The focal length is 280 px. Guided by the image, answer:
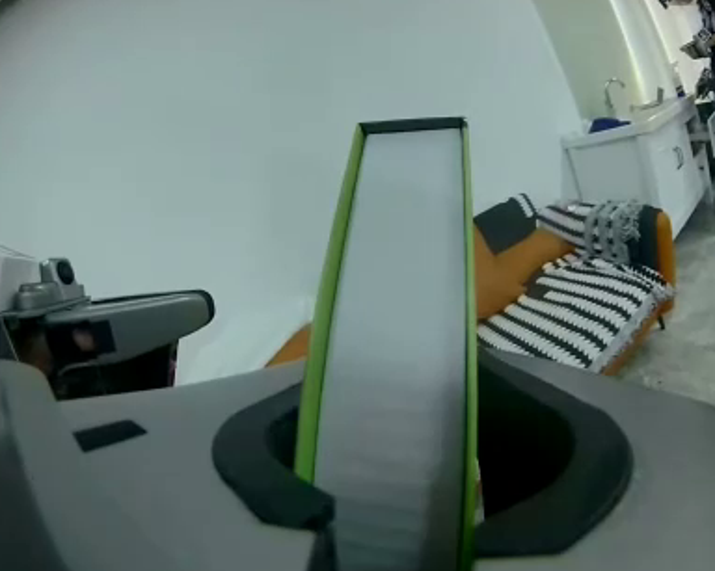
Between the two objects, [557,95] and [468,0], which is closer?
[468,0]

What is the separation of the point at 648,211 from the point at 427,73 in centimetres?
102.5

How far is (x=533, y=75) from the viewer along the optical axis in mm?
972

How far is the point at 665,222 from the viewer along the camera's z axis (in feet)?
1.755

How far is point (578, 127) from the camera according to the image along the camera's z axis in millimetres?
1070

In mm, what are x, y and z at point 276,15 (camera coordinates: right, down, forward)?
(-392, -1026, 804)

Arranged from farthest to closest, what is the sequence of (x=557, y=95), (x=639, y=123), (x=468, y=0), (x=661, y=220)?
(x=557, y=95) → (x=468, y=0) → (x=639, y=123) → (x=661, y=220)

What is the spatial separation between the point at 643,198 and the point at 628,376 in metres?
0.810

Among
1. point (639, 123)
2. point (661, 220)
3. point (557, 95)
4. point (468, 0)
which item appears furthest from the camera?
point (557, 95)

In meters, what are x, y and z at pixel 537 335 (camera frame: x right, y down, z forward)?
(0.502, 0.169, 0.721)

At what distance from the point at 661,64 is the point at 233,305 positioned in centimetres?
359.5

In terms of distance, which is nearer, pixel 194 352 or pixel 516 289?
pixel 516 289

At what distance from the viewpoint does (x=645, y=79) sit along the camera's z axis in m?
1.146

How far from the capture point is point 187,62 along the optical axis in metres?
0.822

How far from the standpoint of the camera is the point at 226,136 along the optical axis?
925 millimetres

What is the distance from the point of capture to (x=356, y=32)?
33.78 inches

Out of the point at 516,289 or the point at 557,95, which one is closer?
the point at 516,289

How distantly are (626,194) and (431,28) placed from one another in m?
1.241

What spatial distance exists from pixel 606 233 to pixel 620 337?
1.268 ft

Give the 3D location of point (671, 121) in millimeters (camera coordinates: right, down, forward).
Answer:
(1490, -697, 662)

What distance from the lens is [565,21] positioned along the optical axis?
0.985 metres

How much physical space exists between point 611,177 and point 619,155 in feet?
0.426

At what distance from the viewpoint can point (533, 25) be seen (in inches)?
34.84
